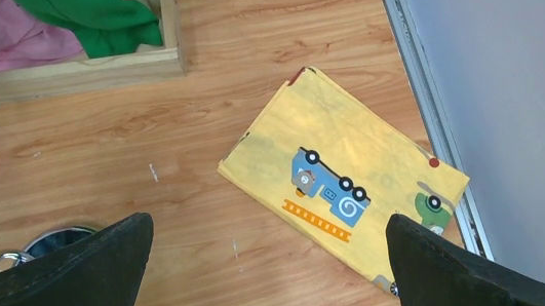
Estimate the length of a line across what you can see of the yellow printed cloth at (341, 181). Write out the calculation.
Actual size: about 18.9 cm
Opposite edges: (305, 233), (384, 122)
Size in pixels = sqrt((384 - 305)^2 + (233 - 122)^2) = 136 px
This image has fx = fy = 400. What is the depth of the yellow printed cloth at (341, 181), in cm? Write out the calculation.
Depth = focal length * actual size / size in pixels = 400 * 18.9 / 136 = 55.6 cm
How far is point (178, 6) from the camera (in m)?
0.584
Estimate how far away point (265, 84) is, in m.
0.562
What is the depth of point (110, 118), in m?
0.539
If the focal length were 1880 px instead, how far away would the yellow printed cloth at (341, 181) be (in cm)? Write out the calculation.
Depth = focal length * actual size / size in pixels = 1880 * 18.9 / 136 = 261.3 cm
